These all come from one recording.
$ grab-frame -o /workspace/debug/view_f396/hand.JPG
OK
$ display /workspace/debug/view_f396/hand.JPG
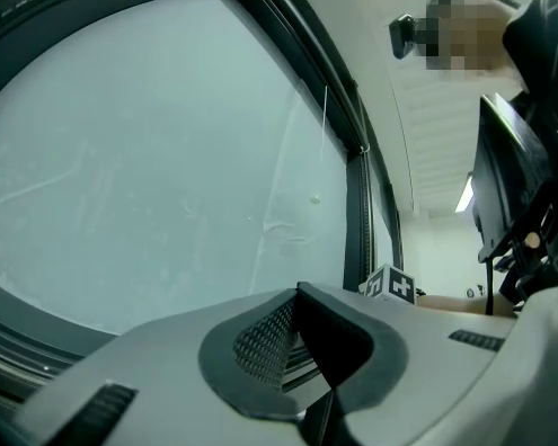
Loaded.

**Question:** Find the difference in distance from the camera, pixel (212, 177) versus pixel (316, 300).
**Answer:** 14 centimetres

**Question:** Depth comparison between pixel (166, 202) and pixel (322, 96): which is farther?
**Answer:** Pixel (322, 96)

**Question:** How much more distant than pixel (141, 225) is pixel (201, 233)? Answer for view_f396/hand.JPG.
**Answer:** 5 centimetres

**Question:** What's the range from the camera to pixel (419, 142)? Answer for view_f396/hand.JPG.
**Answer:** 143 centimetres

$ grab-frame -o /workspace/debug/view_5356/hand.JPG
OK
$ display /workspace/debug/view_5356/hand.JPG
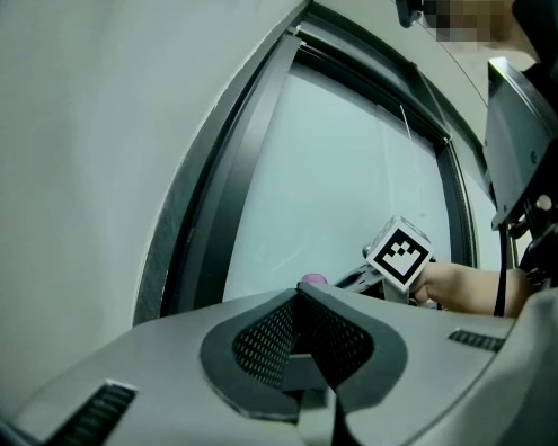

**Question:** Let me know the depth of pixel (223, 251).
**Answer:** 23 centimetres

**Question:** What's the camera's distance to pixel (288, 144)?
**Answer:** 36 centimetres

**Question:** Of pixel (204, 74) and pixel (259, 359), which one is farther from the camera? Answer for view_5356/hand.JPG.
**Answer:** Pixel (204, 74)

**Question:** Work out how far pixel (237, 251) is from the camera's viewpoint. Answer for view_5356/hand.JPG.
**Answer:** 29 centimetres

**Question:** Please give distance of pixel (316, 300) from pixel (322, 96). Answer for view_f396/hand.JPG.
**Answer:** 65 centimetres

